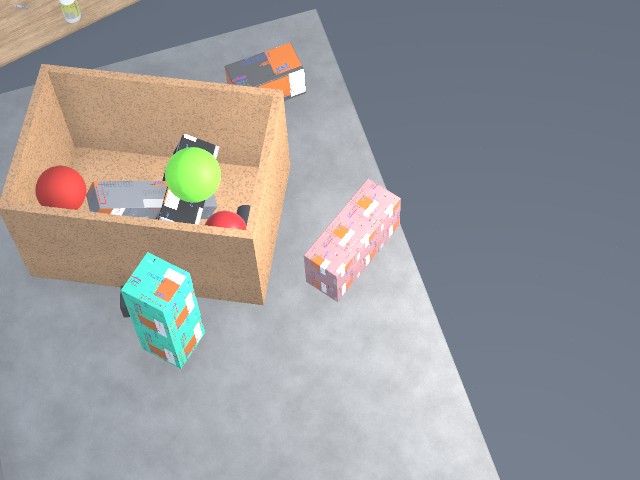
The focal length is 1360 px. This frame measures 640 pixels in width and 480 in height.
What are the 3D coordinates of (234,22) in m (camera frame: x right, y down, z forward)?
(-0.220, -0.559, 3.488)

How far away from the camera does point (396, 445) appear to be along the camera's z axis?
202.2 cm

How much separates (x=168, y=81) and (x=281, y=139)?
19.6cm

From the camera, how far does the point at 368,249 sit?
6.958 feet

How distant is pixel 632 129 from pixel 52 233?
1734mm

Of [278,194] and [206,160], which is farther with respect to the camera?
[278,194]

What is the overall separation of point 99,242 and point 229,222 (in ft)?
0.670

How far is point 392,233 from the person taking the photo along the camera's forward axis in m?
2.186

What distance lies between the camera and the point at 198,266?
6.732 feet

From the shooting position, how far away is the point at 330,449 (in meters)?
2.022

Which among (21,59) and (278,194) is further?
(21,59)

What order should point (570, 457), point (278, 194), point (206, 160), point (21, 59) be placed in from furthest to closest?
point (21, 59) > point (570, 457) > point (278, 194) > point (206, 160)

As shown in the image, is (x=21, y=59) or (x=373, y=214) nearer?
(x=373, y=214)

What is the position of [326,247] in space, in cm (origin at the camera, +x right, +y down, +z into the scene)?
(1.0, 1.2, 208.1)

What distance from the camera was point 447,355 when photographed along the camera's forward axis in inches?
82.20

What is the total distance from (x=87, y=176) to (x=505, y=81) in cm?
142.9

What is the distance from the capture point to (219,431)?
2042mm

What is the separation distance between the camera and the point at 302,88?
7.582 feet

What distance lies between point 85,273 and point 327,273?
0.386m

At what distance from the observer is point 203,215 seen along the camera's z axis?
6.966 ft

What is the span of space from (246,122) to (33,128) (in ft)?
1.079

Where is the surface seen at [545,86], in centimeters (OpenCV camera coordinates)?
(55.8, -38.0, 336.2)

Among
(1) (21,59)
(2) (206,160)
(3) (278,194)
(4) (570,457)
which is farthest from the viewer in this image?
(1) (21,59)
